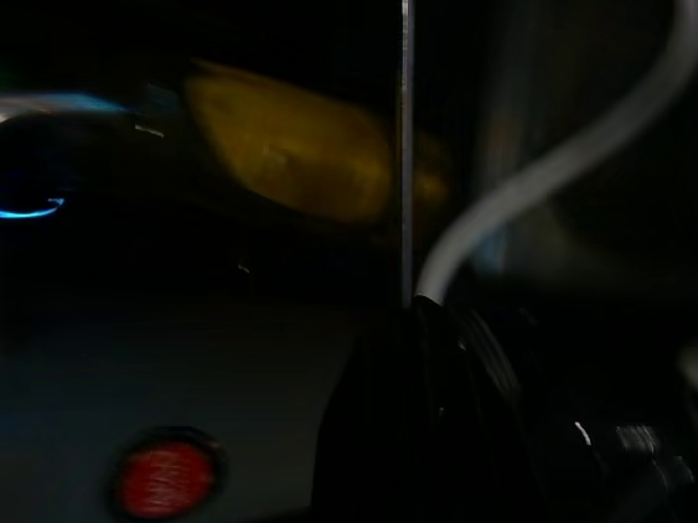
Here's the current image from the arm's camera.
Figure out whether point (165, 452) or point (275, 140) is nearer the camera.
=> point (165, 452)
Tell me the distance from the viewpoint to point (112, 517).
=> about 19.7 centimetres
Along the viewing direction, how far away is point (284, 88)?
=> about 29.8 centimetres
